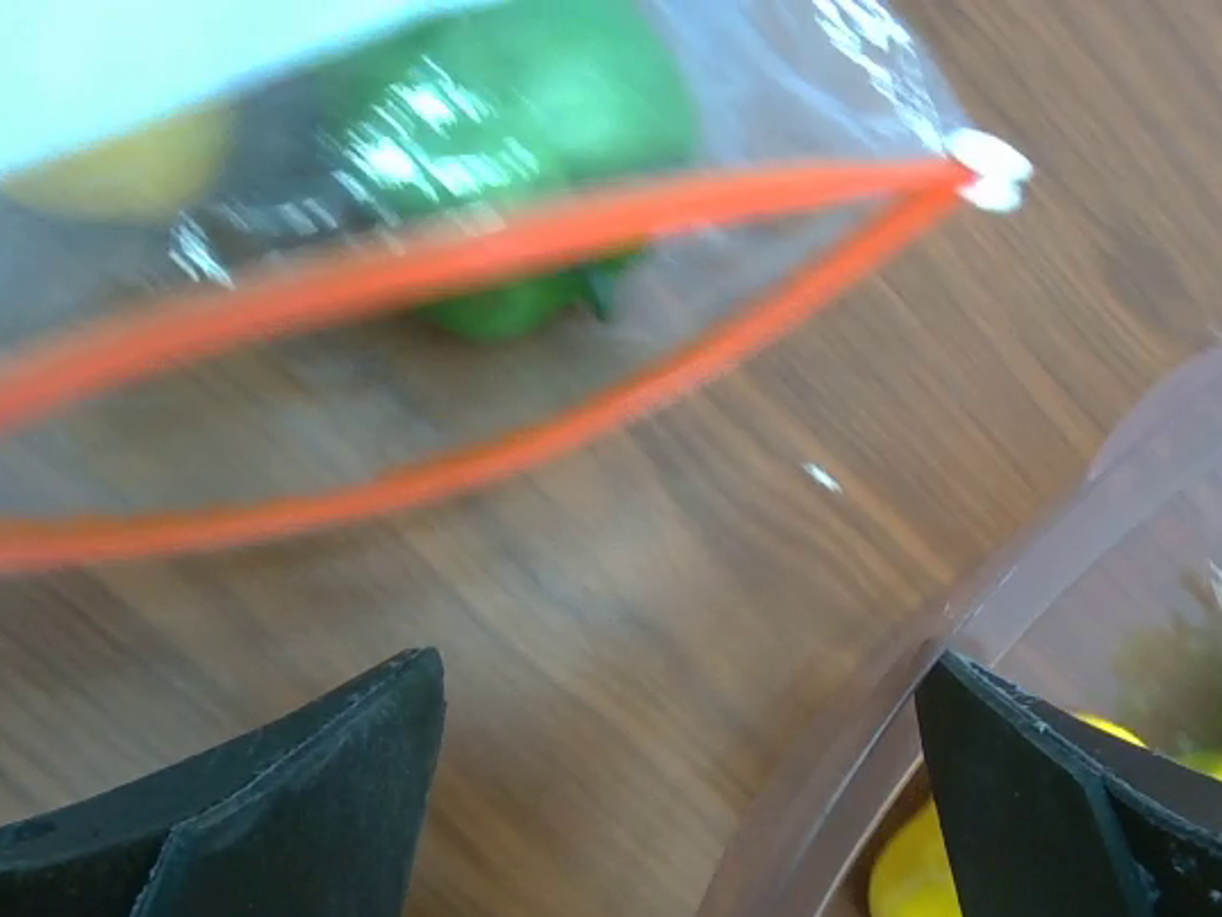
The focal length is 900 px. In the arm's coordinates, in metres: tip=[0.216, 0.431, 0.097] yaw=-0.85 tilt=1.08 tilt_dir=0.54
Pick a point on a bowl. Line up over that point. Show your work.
Bowl: at (843, 786)
Spot straight below the gripper: (577, 685)
Gap right in the picture ≈ 0.072 m
Gap up in the picture ≈ -0.025 m
Picture right, in the arm's axes = (cos(yaw), sin(yaw)) = (cos(-0.85), sin(-0.85)) = (0.660, -0.751)
Picture up, in the arm's axes = (-sin(yaw), cos(yaw)) = (0.751, 0.660)
Move = gap right × picture right + gap up × picture up = 0.072 × (0.660, -0.751) + (-0.025) × (0.751, 0.660) = (0.029, -0.071) m
Target = tip + move = (0.216, 0.431) + (0.029, -0.071) = (0.245, 0.360) m
Length of the move = √(0.029² + (-0.071)²) = 0.077 m
Lined up to begin with (within 0.02 m)? 0.077 ≥ 0.02, so no
